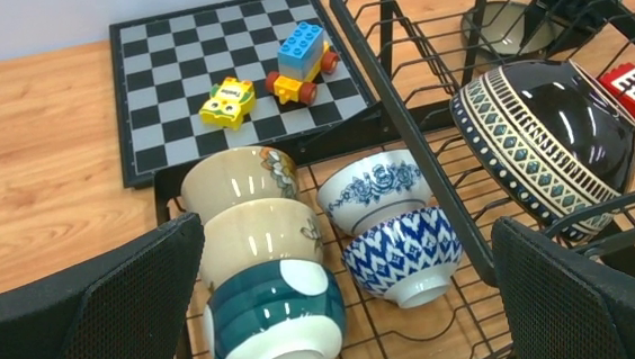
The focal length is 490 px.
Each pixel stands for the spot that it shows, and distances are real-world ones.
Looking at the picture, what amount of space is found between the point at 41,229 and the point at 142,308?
0.515 m

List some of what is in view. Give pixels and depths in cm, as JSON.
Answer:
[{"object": "teal bowl", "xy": [277, 324], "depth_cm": 35.3}, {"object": "large patterned bowl", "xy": [547, 131], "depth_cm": 22.5}]

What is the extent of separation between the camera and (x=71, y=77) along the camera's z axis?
2.305 ft

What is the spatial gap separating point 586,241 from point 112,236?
1.540 feet

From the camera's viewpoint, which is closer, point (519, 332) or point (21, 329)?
point (21, 329)

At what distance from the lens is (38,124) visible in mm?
649

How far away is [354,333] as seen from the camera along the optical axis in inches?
17.55

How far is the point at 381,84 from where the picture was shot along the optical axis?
1.016ft

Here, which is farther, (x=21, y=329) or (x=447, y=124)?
(x=447, y=124)

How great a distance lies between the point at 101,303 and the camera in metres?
0.094

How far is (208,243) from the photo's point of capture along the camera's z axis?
40.6cm

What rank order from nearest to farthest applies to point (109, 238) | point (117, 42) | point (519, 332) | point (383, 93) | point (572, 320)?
point (572, 320), point (519, 332), point (383, 93), point (109, 238), point (117, 42)

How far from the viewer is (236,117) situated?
591mm

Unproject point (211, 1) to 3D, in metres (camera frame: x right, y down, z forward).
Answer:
(-0.165, -0.278, 0.761)

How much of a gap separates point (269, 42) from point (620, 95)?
18.75 inches

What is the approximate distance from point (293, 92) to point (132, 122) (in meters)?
0.204

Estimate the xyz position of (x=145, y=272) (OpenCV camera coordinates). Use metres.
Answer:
(-0.039, 0.021, 0.114)

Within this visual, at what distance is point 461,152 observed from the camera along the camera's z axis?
581 millimetres
